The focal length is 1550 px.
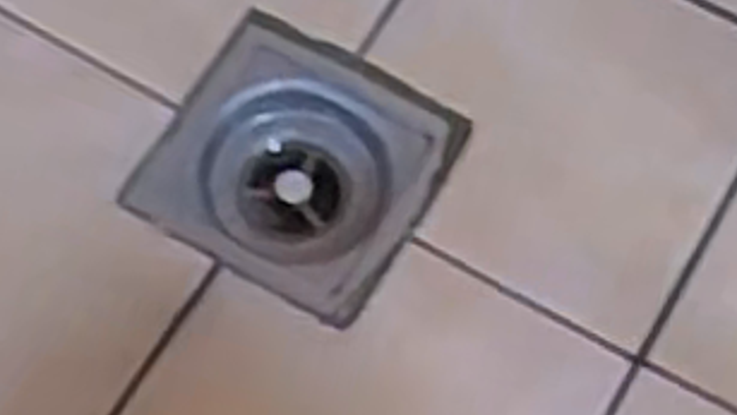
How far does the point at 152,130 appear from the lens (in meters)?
0.589

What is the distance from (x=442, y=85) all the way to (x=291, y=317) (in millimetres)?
116

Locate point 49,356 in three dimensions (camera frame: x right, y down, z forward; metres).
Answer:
(-0.114, 0.053, 0.543)

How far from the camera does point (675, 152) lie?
1.958ft

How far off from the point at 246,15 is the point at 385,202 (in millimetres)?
95

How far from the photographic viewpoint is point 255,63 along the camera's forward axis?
0.609 metres

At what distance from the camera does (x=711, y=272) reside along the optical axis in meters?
0.582

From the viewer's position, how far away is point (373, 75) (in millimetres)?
613

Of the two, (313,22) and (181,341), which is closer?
(181,341)

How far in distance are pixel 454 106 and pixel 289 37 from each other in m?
0.071

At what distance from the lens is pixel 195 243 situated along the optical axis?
569 mm

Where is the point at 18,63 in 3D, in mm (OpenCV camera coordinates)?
(-135, -56, 593)

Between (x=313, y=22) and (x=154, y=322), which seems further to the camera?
(x=313, y=22)

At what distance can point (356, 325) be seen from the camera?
56.0 centimetres

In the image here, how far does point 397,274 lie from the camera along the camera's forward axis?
1.875ft

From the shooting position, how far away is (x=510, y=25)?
0.620m

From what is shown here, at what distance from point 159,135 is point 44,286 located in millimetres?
75

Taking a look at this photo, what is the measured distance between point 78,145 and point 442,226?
14.1 cm

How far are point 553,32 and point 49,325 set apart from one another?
22.6 centimetres

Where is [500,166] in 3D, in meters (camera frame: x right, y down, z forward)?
(0.050, -0.015, 0.595)
